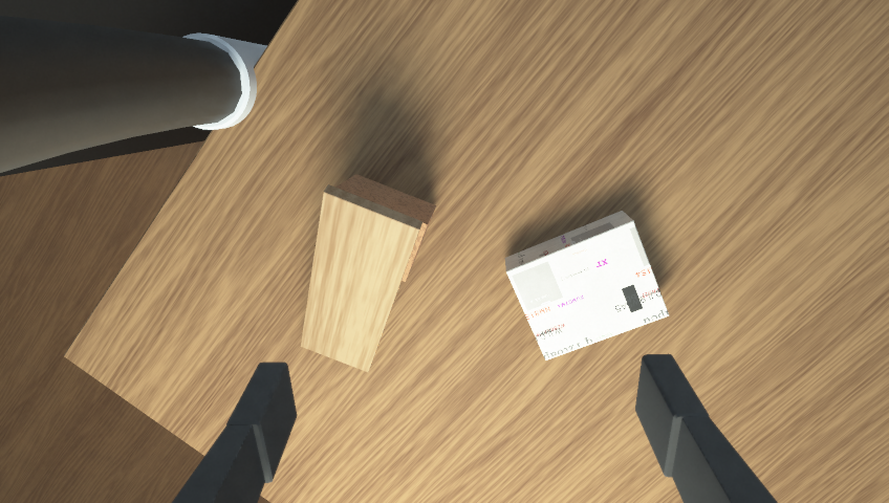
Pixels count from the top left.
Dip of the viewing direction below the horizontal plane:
73°
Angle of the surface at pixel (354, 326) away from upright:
59°
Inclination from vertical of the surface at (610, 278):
90°
